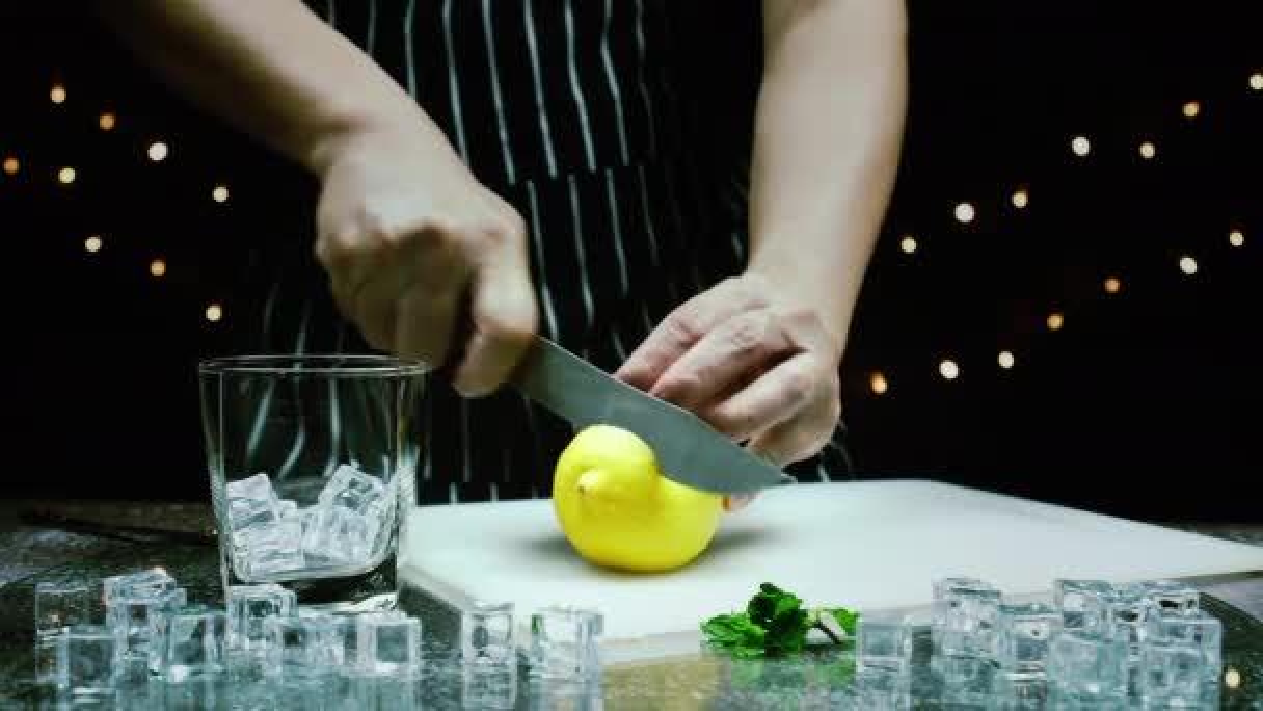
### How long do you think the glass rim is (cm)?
9.3

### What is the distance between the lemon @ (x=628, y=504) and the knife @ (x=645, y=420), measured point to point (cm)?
4.5

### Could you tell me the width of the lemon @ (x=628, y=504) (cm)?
5.3

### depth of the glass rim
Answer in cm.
90.7

